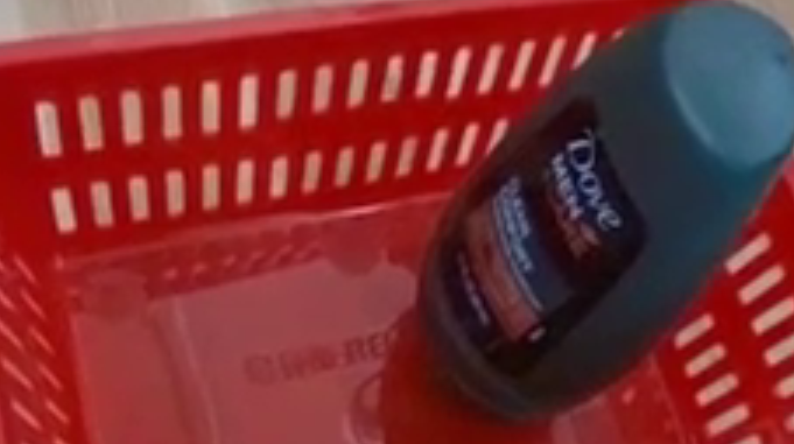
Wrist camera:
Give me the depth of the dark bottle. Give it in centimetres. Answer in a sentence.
The dark bottle lies at roughly 17.0 cm from the camera.

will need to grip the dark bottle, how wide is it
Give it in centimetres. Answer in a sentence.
The width across the dark bottle works out to 3.9 cm.

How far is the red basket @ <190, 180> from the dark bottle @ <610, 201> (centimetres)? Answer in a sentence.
As the crow flies, the red basket @ <190, 180> to the dark bottle @ <610, 201> is 9.8 cm.

